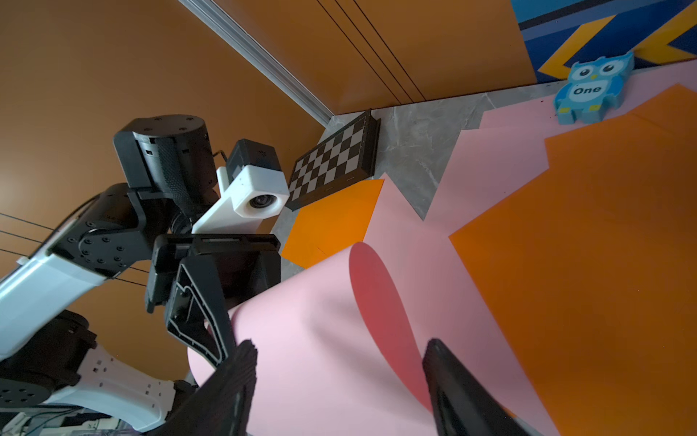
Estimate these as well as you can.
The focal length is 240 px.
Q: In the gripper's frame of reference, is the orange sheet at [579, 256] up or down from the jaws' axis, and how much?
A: You'd move 0.051 meters down.
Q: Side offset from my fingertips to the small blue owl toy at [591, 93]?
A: Should be 0.272 meters to the right.
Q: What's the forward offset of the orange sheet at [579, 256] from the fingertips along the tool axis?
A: Approximately 0.130 meters.
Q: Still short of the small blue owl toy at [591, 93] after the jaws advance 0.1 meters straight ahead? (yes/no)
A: yes
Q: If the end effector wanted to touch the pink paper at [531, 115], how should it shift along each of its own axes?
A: Go 0.251 meters to the right, 0.051 meters up and 0.284 meters forward.
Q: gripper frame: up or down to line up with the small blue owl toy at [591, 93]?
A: The gripper should go up.
